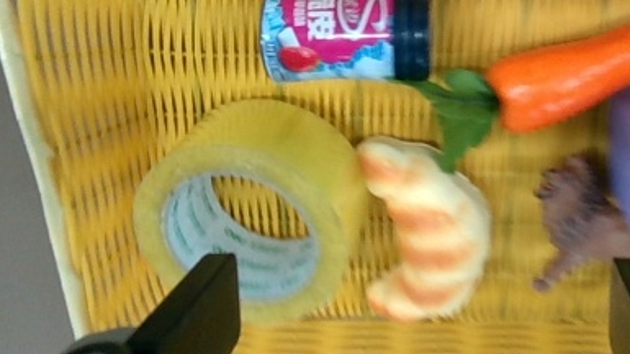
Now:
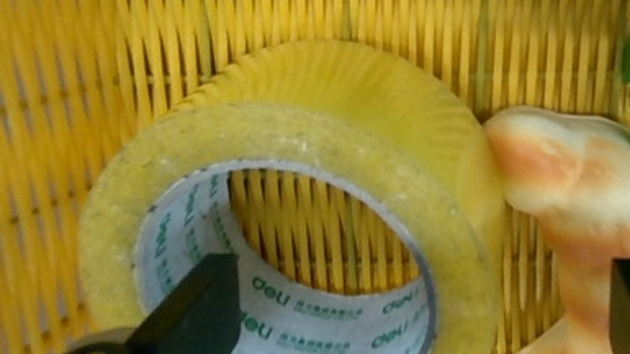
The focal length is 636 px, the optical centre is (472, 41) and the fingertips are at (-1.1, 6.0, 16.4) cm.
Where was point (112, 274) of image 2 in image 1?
[149, 225]
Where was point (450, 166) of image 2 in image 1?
[324, 176]
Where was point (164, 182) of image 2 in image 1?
[178, 181]
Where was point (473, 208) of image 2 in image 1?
[336, 198]
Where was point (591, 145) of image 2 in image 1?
[411, 161]
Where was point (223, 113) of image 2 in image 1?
[208, 149]
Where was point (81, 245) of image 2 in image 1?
[134, 210]
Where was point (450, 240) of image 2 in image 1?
[322, 214]
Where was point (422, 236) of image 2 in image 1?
[308, 211]
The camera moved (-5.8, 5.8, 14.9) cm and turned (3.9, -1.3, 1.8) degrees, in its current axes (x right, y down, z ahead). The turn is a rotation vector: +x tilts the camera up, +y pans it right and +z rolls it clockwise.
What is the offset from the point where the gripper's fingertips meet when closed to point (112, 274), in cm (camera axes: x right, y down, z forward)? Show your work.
In image 1: (149, 225)
Lens distortion: small
With the camera's turn undone = (149, 225) rotated by (-3.9, 1.3, -1.8) degrees = (166, 281)
Parallax in x = 166 - 112 = 54 px
Pixels from centre = 166 - 472 = -306 px
Depth = (focal length · move right - pixels from centre · move ahead) / parallax = (636 · (-5.8) - (-306) · 14.9) / 54 = (-3688.8 - (-4559.4)) / 54 = 870.6 / 54 = 16.1 cm
Right of the camera = (x - centre x) · depth / focal length = (112 - 472) · 16.1 / 636 = -9.1 cm
Down from the camera = (y - centre y) · depth / focal length = (274 - 41) · 16.1 / 636 = 5.9 cm
From the fingertips = (right, down, depth) - fingertips = (-9.1, 5.9, 16.1) - (-1.1, 6.0, 16.4) = (-8.0, -0.1, -0.3) cm
Between the fingers? no
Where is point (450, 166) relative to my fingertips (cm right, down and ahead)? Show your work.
In image 1: (324, 176)
Lens distortion: small
With the camera's turn undone = (324, 176) rotated by (-3.9, 1.3, -1.8) degrees = (342, 226)
Parallax in x = 342 - 450 = -108 px
Pixels from centre = 342 - 472 = -130 px
Depth = (focal length · move right - pixels from centre · move ahead) / parallax = (636 · (-5.8) - (-130) · 14.9) / (-108) = (-3688.8 - (-1937)) / (-108) = -1751.8 / (-108) = 16.2 cm
Right of the camera = (x - centre x) · depth / focal length = (450 - 472) · 16.2 / 636 = -0.6 cm
Down from the camera = (y - centre y) · depth / focal length = (166 - 41) · 16.2 / 636 = 3.2 cm
From the fingertips = (right, down, depth) - fingertips = (-0.6, 3.2, 16.2) - (-1.1, 6.0, 16.4) = (0.5, -2.8, -0.2) cm
Between the fingers? no
